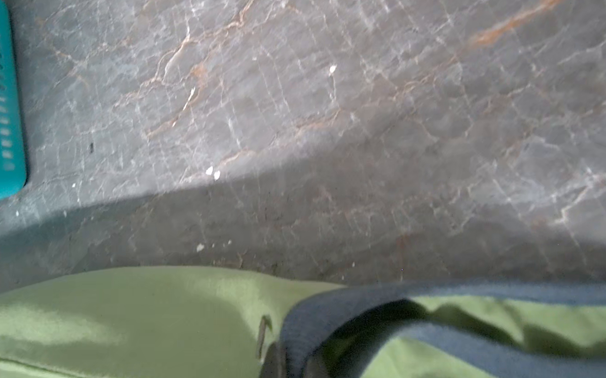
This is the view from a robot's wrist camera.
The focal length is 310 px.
In camera coordinates, the spot at pixel column 450, row 23 has a depth of 174 millimeters.
The spot at pixel column 58, row 223 sits 281 millimeters from the camera.
Going straight from the spot at pixel column 567, row 65 to the spot at pixel column 458, row 167 covers 68 millimeters.
Of the spot at pixel column 329, row 248 and the spot at pixel column 57, row 178, the one in front from the camera's view is the spot at pixel column 329, row 248.
From the lens, the spot at pixel column 458, row 167 is about 171 millimeters away.
The camera's distance to the spot at pixel column 567, row 65 comes out to 156 millimeters.
In camera coordinates, the spot at pixel column 108, row 16 has a depth of 267 millimeters.
